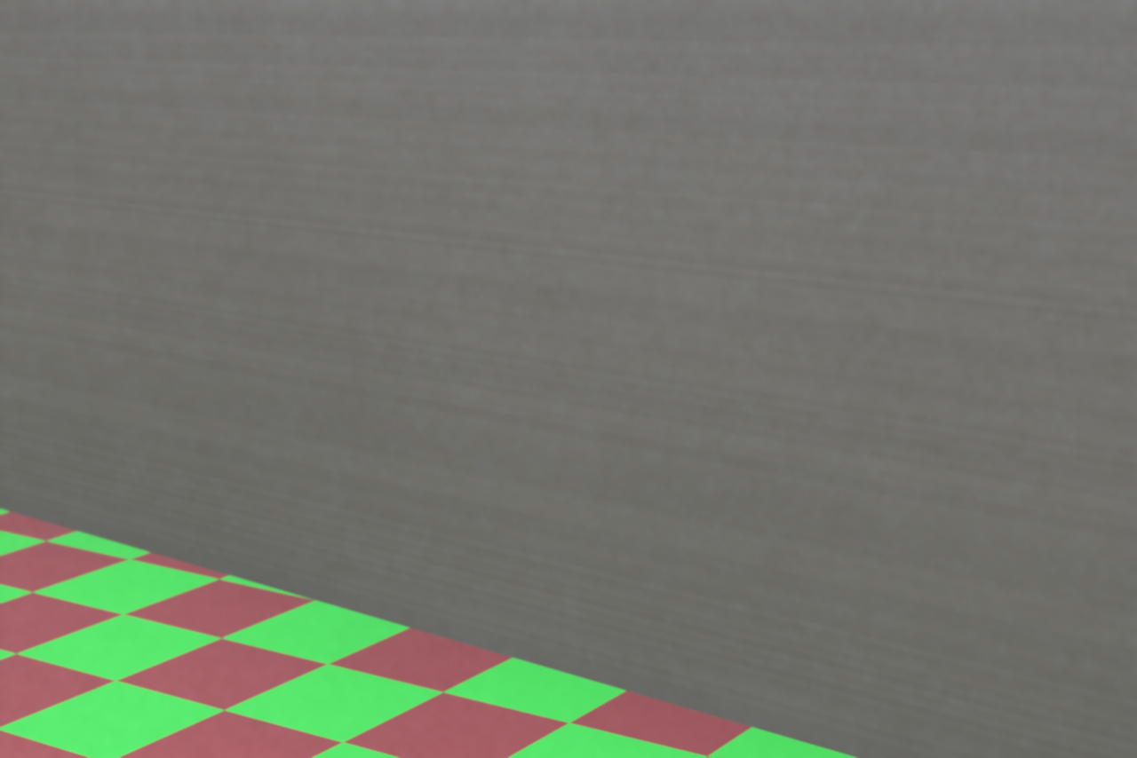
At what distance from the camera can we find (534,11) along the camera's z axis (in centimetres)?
20.6

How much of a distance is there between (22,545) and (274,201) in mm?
69

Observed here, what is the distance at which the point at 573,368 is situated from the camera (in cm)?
21.1

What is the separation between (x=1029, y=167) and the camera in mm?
172

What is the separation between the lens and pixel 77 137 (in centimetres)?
26.3

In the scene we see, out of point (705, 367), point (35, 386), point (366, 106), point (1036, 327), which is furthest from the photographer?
point (35, 386)

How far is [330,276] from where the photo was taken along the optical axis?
234mm

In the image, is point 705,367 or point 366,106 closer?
point 705,367

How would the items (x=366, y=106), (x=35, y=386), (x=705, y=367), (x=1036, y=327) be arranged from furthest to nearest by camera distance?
(x=35, y=386), (x=366, y=106), (x=705, y=367), (x=1036, y=327)

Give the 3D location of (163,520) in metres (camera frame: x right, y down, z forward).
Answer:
(-0.055, 0.019, 0.265)

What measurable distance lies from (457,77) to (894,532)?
7.0cm

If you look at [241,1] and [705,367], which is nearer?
[705,367]

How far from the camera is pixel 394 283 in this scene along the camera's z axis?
227mm

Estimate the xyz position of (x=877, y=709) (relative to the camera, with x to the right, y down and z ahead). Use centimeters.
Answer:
(3.0, 3.3, 19.2)

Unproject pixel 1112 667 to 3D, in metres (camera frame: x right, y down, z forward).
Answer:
(0.049, 0.026, 0.175)

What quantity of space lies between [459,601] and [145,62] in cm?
8.2

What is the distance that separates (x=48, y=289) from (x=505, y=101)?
9.3 centimetres

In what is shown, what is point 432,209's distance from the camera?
8.71 inches

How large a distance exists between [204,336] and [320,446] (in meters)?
0.024

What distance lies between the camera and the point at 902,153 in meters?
0.180

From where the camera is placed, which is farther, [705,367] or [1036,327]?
[705,367]

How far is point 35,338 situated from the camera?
278 millimetres

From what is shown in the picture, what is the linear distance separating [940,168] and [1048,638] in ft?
0.144
